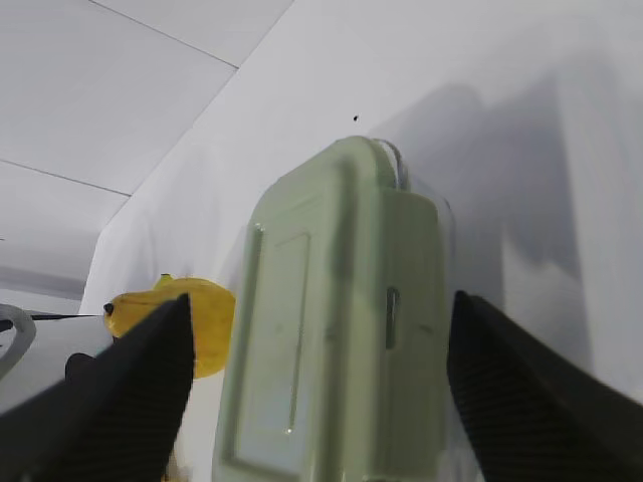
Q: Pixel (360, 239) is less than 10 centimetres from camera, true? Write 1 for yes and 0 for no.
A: 0
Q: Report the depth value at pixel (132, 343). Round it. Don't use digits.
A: nine centimetres
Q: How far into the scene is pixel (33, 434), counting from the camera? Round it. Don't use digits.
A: six centimetres
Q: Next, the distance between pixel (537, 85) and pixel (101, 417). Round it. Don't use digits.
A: nineteen centimetres
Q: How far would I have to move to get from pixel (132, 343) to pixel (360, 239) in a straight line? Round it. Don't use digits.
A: nine centimetres
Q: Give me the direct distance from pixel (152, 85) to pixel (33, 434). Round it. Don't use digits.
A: fifty-six centimetres
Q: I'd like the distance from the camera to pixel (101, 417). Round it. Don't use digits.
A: seven centimetres
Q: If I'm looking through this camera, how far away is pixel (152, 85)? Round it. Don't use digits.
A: fifty-seven centimetres
